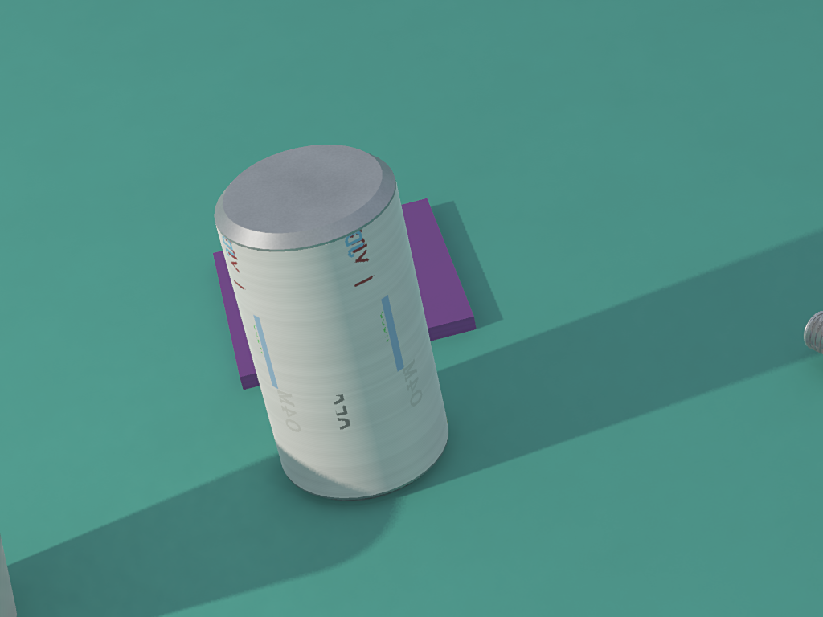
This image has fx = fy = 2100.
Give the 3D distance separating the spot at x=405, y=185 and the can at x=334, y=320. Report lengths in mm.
approx. 242 millimeters
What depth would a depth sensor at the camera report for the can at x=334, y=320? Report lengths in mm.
approx. 739 millimeters
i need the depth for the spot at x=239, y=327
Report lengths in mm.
approx. 889 millimeters
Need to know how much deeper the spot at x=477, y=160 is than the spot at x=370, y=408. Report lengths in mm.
approx. 216 millimeters
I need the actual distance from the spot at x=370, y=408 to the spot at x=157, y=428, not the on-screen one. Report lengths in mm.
approx. 125 millimeters
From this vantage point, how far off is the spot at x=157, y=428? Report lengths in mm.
approx. 852 millimeters
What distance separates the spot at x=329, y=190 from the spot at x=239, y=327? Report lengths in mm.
approx. 162 millimeters
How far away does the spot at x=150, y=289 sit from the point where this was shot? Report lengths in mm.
approx. 938 millimeters
